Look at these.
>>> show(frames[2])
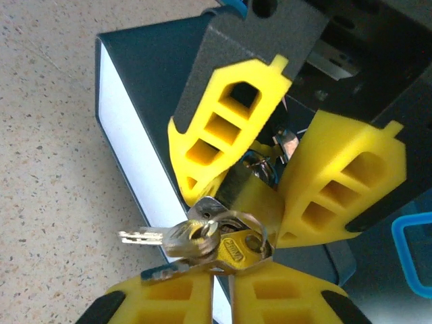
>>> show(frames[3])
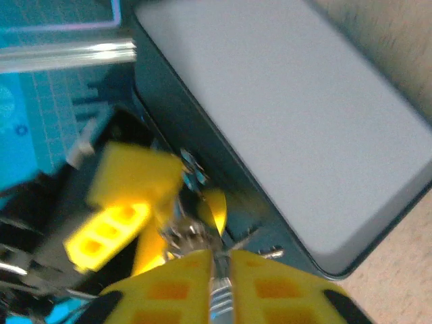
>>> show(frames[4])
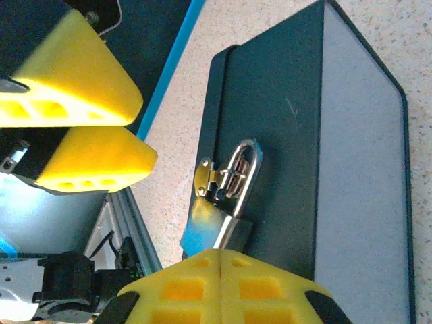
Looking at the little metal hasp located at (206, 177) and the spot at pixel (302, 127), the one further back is the little metal hasp located at (206, 177).
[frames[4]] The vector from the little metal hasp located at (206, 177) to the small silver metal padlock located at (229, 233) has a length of 3.5 centimeters.
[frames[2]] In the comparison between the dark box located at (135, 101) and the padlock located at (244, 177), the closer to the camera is the padlock.
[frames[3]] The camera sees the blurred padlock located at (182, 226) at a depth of 10.7 centimeters.
